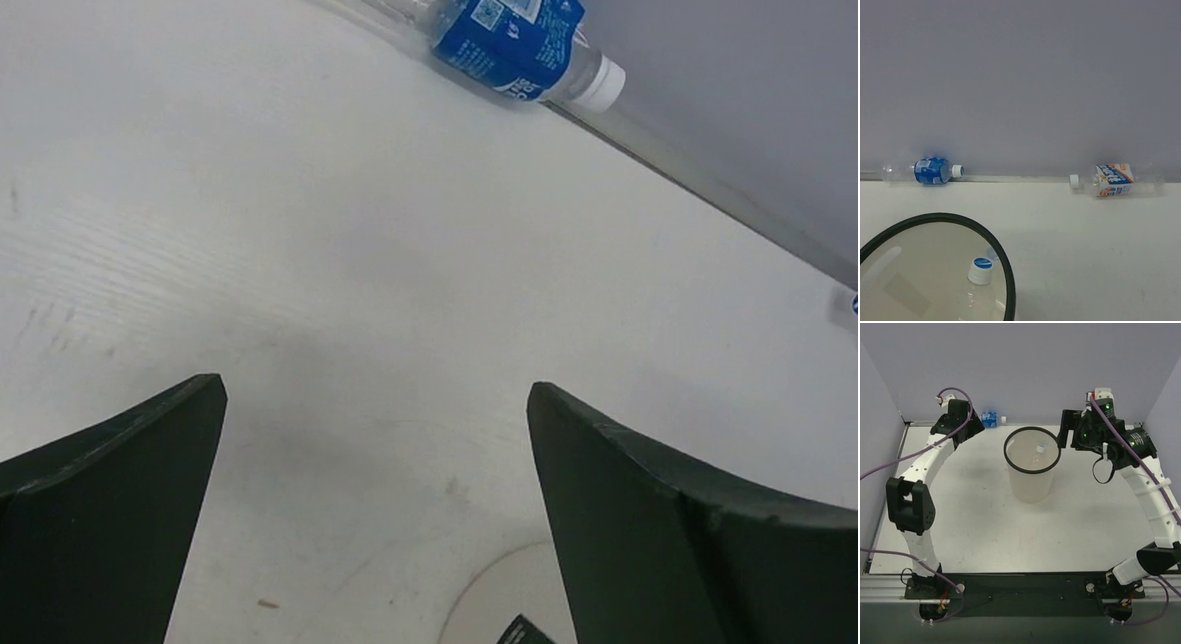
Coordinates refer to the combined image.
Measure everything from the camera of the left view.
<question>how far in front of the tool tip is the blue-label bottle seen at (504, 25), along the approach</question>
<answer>242 mm</answer>
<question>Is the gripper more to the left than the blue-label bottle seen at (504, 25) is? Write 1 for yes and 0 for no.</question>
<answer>1</answer>
